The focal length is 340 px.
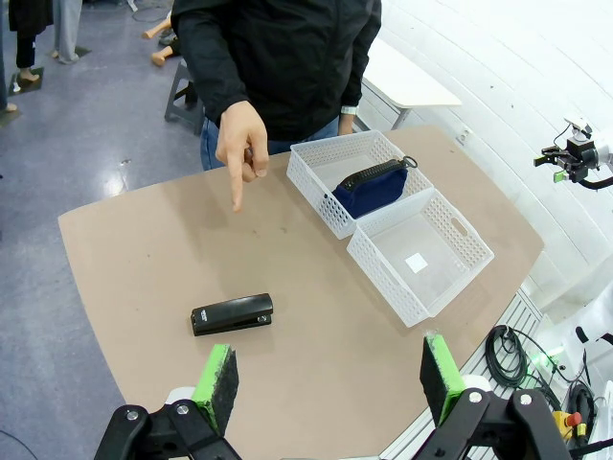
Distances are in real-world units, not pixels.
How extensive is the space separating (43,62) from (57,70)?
0.28 metres

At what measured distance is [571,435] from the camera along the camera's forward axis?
0.66 metres

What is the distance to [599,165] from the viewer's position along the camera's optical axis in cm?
62.7

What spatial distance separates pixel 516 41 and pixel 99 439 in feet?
8.59

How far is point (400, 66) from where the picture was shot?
4.650ft

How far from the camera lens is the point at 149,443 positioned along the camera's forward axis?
0.291ft

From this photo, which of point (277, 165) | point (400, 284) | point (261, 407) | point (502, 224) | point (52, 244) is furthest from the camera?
point (52, 244)

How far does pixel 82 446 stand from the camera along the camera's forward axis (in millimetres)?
881

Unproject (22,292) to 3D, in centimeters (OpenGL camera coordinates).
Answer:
(-122.1, -19.0, -108.4)

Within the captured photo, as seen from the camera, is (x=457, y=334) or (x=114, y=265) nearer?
(x=114, y=265)

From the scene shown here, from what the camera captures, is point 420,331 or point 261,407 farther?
point 420,331

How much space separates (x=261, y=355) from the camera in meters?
0.49

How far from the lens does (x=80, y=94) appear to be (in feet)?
6.18

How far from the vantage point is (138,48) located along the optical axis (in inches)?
94.71

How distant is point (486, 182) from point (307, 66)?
0.76 m

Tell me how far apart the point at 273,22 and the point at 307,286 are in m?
0.49

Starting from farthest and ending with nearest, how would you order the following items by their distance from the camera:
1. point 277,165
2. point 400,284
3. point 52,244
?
point 52,244 → point 277,165 → point 400,284

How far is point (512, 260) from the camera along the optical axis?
0.87 meters

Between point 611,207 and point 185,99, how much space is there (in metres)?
2.67

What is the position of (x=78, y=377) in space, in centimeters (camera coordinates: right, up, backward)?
(-86.9, -47.9, -101.5)

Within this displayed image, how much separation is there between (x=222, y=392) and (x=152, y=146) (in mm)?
2043

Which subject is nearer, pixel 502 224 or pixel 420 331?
pixel 420 331

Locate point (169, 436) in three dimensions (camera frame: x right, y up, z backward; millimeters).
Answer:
(-44, -58, -90)
